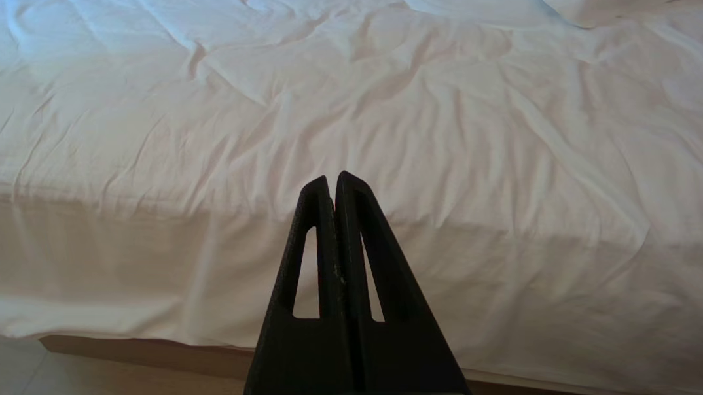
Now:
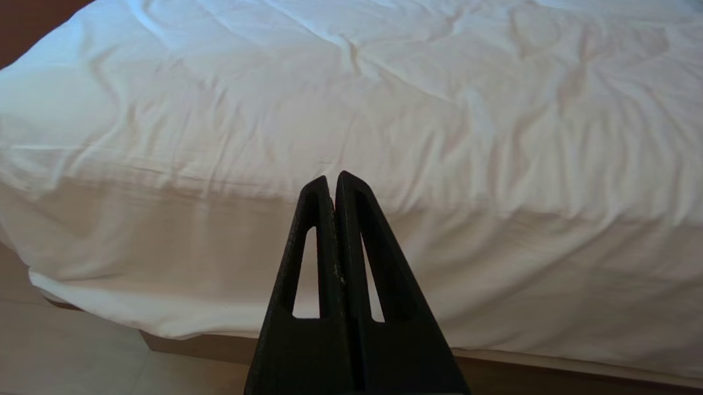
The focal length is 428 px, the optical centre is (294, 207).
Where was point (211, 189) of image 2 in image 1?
[17, 193]
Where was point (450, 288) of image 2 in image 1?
[252, 289]
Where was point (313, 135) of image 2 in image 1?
[117, 139]
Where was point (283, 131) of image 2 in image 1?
[90, 136]
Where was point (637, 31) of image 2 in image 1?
[483, 34]
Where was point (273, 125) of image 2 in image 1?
[83, 130]
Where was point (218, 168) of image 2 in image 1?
[23, 172]
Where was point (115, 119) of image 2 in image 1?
out of view
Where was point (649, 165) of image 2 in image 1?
[422, 167]
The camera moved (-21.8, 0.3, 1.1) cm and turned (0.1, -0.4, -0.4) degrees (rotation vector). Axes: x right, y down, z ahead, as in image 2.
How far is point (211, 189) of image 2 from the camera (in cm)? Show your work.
Match in image 1: (17, 193)
Lens distortion: small
Without the rotation = (17, 193) rotated by (-0.1, 0.4, 0.4) degrees = (21, 192)
Shift in x = 21 - 211 = -190 px
Pixels from centre = 21 - 294 = -273 px
Depth = (focal length · move right - pixels from centre · move ahead) / shift = (428 · (-21.8) - (-273) · 1.1) / (-190) = (-9330.4 - (-300.3)) / (-190) = -9030.1 / (-190) = 47.5 cm
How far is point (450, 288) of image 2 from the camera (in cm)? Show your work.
Match in image 1: (252, 289)
Lens distortion: small
Without the rotation = (252, 289) rotated by (-0.1, 0.4, 0.4) degrees = (254, 289)
Shift in x = 254 - 450 = -196 px
Pixels from centre = 254 - 294 = -40 px
Depth = (focal length · move right - pixels from centre · move ahead) / shift = (428 · (-21.8) - (-40) · 1.1) / (-196) = (-9330.4 - (-44)) / (-196) = -9286.4 / (-196) = 47.4 cm
